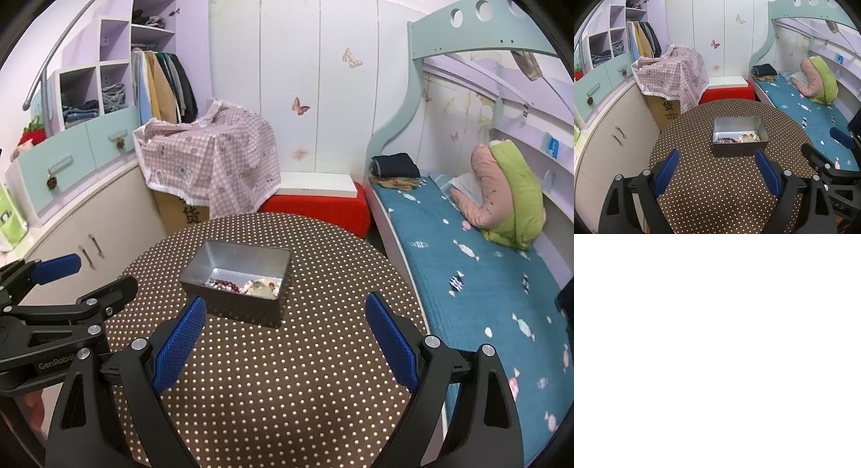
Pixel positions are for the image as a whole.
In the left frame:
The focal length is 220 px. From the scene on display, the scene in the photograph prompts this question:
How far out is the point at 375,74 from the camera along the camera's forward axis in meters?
1.128

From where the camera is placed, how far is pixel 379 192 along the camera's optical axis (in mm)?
1318

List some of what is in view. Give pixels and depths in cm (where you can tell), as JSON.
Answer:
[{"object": "grey metal tin", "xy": [193, 266], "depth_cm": 32.3}, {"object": "round brown polka-dot table", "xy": [287, 378], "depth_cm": 23.9}, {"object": "dark red bead bracelet", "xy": [225, 284]}]

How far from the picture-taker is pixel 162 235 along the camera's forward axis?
1.178 m

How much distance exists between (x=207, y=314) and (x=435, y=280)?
805 mm

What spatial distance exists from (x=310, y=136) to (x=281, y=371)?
155.8 centimetres

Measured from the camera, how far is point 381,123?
134.8 centimetres

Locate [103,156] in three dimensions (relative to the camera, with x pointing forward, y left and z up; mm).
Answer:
(744, 861, 397)

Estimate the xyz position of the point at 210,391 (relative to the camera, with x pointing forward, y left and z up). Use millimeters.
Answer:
(222, 93, -191)

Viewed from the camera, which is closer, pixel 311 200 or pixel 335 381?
pixel 335 381

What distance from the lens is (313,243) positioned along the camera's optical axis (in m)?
0.454

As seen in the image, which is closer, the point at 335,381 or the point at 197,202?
the point at 335,381

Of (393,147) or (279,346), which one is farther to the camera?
(393,147)

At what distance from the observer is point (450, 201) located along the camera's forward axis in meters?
1.217

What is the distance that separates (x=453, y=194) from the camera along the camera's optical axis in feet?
3.835

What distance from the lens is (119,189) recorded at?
804mm

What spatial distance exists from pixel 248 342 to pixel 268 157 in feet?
4.235

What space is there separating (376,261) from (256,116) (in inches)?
49.20
